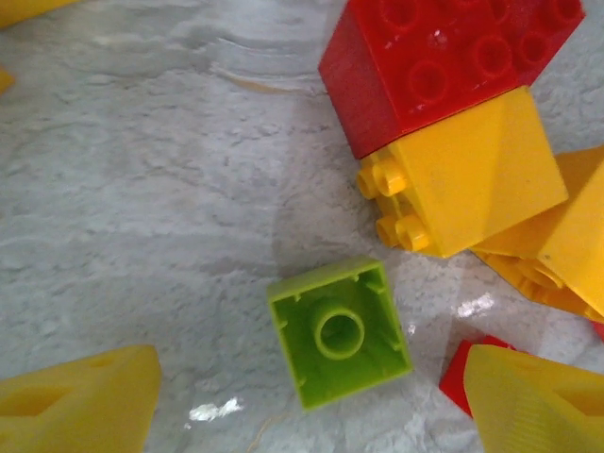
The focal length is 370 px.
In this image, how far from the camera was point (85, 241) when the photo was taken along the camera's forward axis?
108mm

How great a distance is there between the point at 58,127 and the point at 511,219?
12.7 cm

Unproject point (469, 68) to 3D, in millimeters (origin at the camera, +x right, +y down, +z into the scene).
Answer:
(37, -36, 82)

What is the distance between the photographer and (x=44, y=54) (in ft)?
0.345

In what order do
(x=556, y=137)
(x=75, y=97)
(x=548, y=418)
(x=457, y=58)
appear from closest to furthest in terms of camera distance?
1. (x=548, y=418)
2. (x=457, y=58)
3. (x=75, y=97)
4. (x=556, y=137)

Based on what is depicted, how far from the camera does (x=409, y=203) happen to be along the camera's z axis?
0.319ft

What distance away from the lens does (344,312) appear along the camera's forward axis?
3.88 inches

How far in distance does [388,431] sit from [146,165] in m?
0.115

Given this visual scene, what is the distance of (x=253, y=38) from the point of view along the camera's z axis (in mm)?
113

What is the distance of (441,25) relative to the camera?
82mm

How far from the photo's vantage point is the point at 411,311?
0.123 m

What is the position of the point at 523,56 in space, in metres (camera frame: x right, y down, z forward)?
(0.060, -0.048, 0.102)

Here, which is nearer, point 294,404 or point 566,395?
point 566,395

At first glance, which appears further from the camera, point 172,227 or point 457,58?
point 172,227

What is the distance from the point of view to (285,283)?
109 millimetres

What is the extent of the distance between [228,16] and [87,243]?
0.264ft

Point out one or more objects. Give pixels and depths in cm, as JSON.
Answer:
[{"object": "red lego", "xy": [444, 66], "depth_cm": 8.2}, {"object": "lime green lego", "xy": [340, 330], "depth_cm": 10.8}]

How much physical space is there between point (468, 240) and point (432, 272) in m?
0.034
